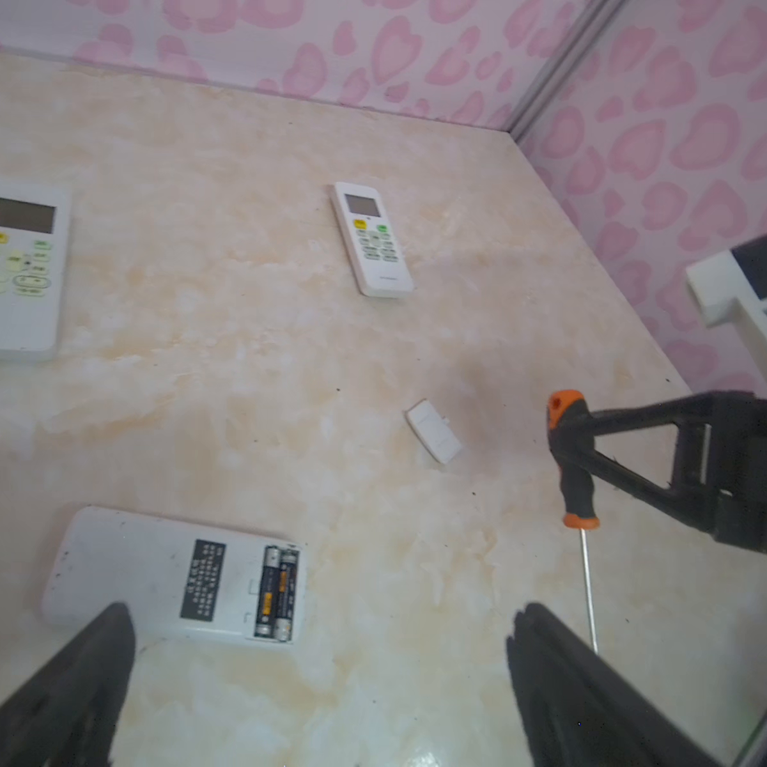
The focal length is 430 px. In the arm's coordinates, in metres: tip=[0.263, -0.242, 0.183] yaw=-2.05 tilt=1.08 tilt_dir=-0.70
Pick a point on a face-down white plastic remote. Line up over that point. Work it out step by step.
Face-down white plastic remote: at (135, 571)
Going straight down, the gripper lands at: (195, 662)
Error right in the picture ~ -0.039 m
Error up in the picture ~ 0.037 m
Picture right, in the arm's axes = (cos(yaw), sin(yaw)) = (cos(-2.05), sin(-2.05)) = (-0.461, -0.887)
Picture up, in the arm's axes = (-sin(yaw), cos(yaw)) = (0.887, -0.461)
Move = error right * picture right + error up * picture up = -0.039 * (-0.461, -0.887) + 0.037 * (0.887, -0.461) = (0.051, 0.018) m
New position = tip + move = (0.263, -0.242) + (0.051, 0.018) = (0.314, -0.224) m
Distance to move = sqrt(0.051**2 + 0.018**2) = 0.054 m
Lined up already (within 0.02 m)? 0.054 >= 0.02, so no
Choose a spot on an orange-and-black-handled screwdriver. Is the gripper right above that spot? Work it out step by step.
Orange-and-black-handled screwdriver: at (576, 488)
Going straight down, the gripper lands at: (195, 662)
Error right in the picture ~ 0.203 m
Error up in the picture ~ 0.082 m
Picture right, in the arm's axes = (cos(yaw), sin(yaw)) = (cos(-2.05), sin(-2.05)) = (-0.461, -0.887)
Picture up, in the arm's axes = (-sin(yaw), cos(yaw)) = (0.887, -0.461)
Move = error right * picture right + error up * picture up = 0.203 * (-0.461, -0.887) + 0.082 * (0.887, -0.461) = (-0.021, -0.218) m
New position = tip + move = (0.263, -0.242) + (-0.021, -0.218) = (0.242, -0.460) m
Distance to move = sqrt((-0.021)**2 + (-0.218)**2) = 0.219 m
Lined up (within 0.02 m)? 0.219 >= 0.02, so no
